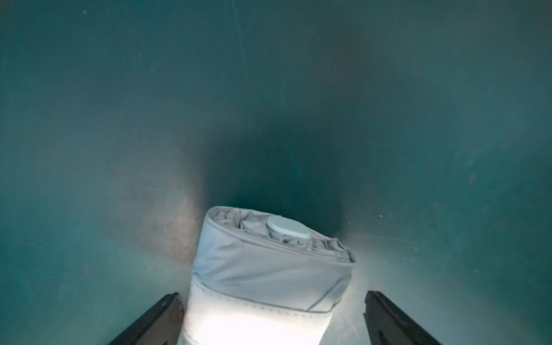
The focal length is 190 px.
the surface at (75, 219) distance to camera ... 10 cm
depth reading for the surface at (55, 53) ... 8 cm
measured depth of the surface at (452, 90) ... 9 cm
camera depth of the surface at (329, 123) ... 9 cm
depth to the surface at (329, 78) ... 9 cm
